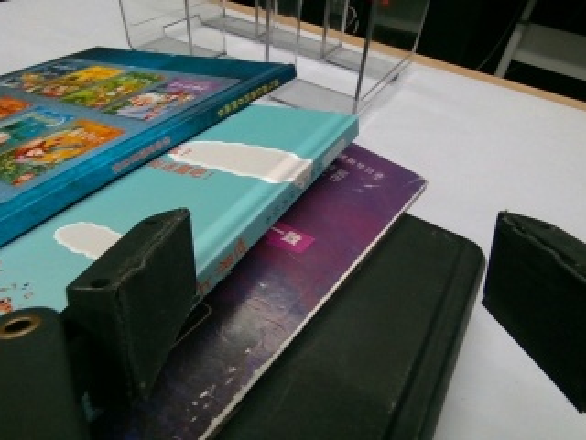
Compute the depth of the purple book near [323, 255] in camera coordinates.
0.155m

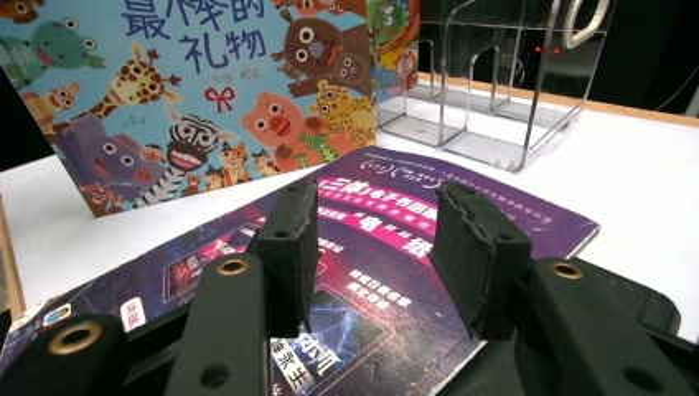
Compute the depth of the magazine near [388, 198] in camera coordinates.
0.218m

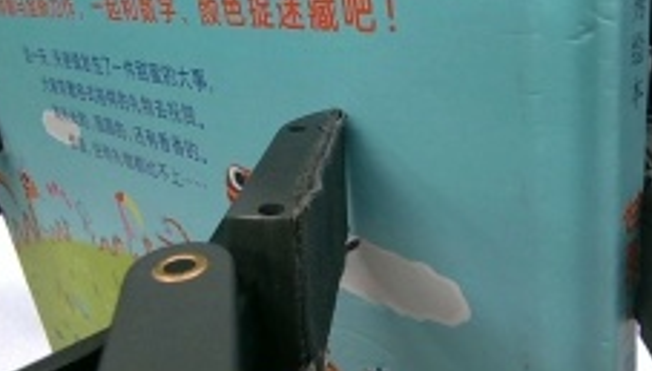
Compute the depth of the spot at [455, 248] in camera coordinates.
0.095m

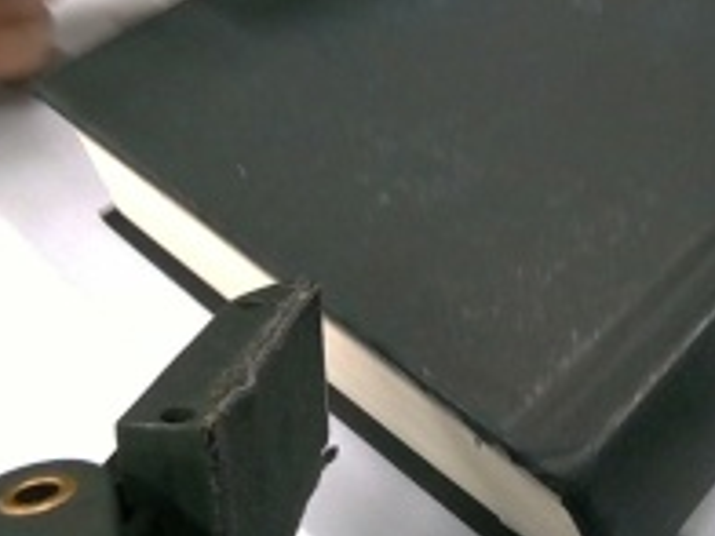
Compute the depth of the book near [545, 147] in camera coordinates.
0.134m

